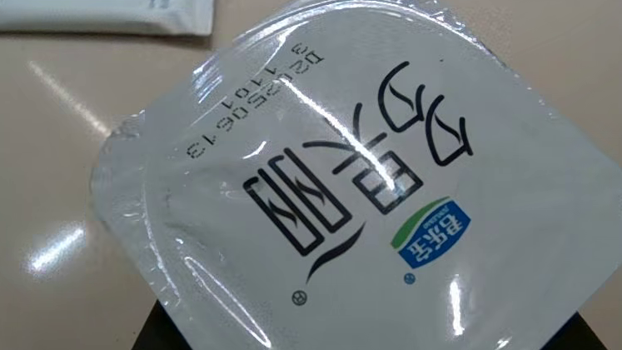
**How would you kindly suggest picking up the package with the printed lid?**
Grip its sides gently, without puncturing the lid.

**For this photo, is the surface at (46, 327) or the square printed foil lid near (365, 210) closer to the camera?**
square printed foil lid near (365, 210)

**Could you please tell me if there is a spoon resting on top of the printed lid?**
No, there isn't.

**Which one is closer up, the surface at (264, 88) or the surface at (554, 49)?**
surface at (264, 88)

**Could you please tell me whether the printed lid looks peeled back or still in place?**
The printed lid looks flat and still in place.

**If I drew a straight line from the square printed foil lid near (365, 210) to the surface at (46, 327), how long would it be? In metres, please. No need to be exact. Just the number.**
0.14

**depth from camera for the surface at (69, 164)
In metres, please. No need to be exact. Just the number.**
0.21

